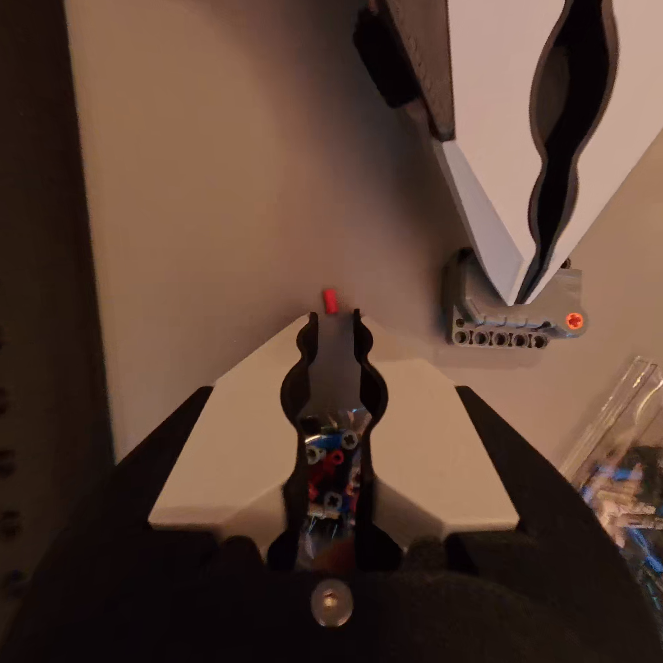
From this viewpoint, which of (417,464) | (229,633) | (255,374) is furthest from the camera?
(255,374)

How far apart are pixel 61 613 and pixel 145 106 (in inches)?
6.97

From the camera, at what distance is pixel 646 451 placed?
0.510 ft

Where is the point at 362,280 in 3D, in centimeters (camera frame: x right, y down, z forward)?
(1.4, -2.1, 15.9)

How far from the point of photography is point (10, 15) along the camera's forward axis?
14.3cm

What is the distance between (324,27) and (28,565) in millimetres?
241

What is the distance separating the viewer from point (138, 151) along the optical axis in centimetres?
15.8

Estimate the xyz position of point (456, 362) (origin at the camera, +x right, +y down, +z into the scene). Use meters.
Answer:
(0.055, 0.014, 0.158)

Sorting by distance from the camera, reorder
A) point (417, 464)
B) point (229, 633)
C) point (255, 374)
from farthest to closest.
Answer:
point (255, 374) → point (417, 464) → point (229, 633)

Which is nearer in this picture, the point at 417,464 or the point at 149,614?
the point at 149,614

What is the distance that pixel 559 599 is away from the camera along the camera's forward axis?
0.051m

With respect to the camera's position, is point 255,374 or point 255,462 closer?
point 255,462

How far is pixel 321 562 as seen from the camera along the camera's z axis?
145mm

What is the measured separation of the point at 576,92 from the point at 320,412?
0.132 m

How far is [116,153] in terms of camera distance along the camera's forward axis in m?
0.157

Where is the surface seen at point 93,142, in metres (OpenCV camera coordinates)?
(-0.098, -0.078, 0.157)

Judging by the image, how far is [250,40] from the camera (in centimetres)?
16.3

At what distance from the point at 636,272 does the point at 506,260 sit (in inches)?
3.81

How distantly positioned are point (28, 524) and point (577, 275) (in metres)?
0.222

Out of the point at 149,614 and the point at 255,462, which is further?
the point at 255,462

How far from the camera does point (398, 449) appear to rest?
76 mm

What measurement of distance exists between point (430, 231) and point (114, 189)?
0.135 metres

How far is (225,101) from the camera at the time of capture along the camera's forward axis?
161mm
